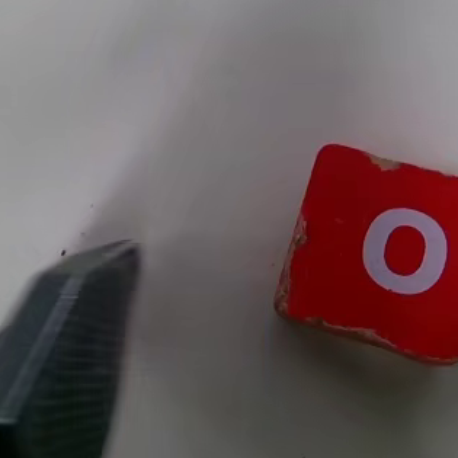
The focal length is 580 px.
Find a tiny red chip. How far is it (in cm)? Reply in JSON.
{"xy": [388, 246], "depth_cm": 9.3}
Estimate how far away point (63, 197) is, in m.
0.106
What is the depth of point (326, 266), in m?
0.092
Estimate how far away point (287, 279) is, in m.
0.095
